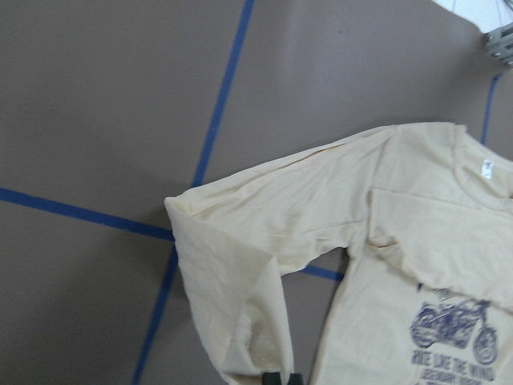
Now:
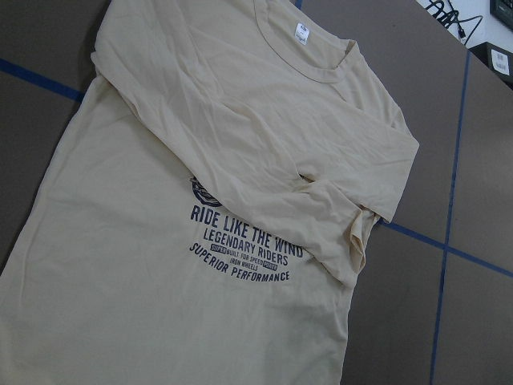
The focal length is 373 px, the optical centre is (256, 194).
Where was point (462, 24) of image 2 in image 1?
out of view
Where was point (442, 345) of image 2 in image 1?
out of view
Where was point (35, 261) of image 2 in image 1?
out of view
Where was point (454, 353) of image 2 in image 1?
out of view
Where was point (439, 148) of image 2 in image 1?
out of view
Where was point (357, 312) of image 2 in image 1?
out of view
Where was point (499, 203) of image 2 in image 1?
out of view
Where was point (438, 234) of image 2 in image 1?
out of view
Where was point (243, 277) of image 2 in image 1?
out of view
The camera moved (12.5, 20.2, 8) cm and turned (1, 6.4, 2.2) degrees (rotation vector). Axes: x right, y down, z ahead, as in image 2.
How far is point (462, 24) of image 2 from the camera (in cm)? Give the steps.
In image 1: out of view, so can't triangulate
Depth by eye ≈ 92.2 cm
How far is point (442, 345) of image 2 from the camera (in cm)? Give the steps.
In image 1: out of view, so can't triangulate
Depth by eye ≈ 61.7 cm
